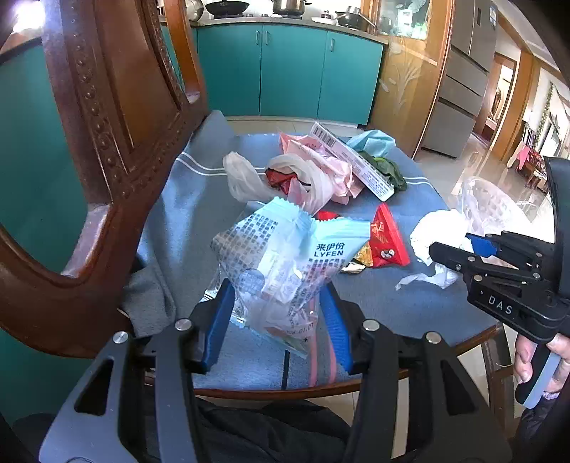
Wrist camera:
farther from camera (the spot at pixel 268,353 vs the spot at pixel 313,130):
the spot at pixel 313,130
the spot at pixel 241,124 distance from lens:
139.7 cm
camera range to the spot at pixel 390,233:
19.1 cm
the spot at pixel 227,393 z distance from camera:
12.7 cm
the spot at pixel 227,393 distance from the spot at pixel 111,92:
24.4 cm
farther one between the spot at pixel 213,149 and the spot at pixel 111,92:
the spot at pixel 213,149
